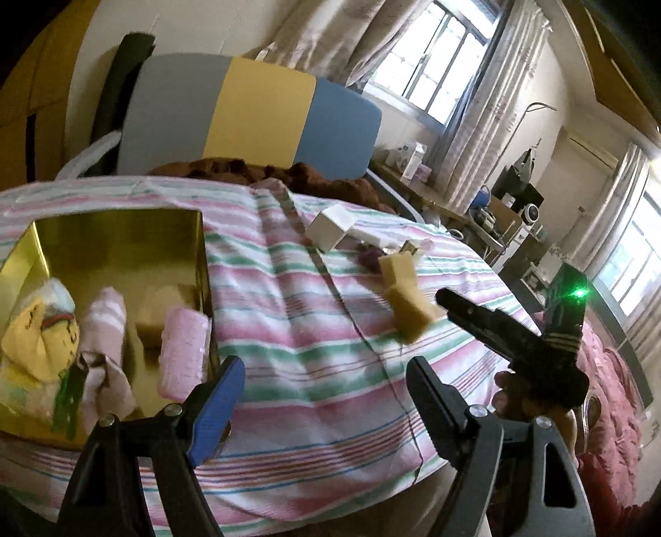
### What is the true 3D distance from the striped cloth located at (298, 298) to the white box located at (331, 227) (centimetres)? Return JSON.
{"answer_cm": 13.7}

### the depth at the surface at (370, 307) (centimetres)? Return JSON.
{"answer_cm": 35.4}

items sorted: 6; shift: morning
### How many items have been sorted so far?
6 items

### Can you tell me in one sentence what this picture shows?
A striped cloth-covered surface holds a shiny gold tray of rolled cloths and other small items, with dark gripper jaws in the foreground and a hand holding another dark device on the right.

### Please report the distance between the lens and the striped cloth located at (298, 298). (Unit: centimetres) Return JSON.
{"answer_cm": 31.2}

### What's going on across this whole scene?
In a room with curtained windows, a pink, white and green striped cloth is spread over a surface with a gold tray of soft items, some tan blocks and a small white box on it. Black gripper jaws reach in from the bottom, and a hand on the right holds a dark device with a glowing green light. A chair with a grey, yellow and blue back stands on the far side.

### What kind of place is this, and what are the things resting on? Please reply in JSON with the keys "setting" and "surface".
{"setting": "indoor room with curtained windows", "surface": "table or bed-like surface covered with a striped cloth"}

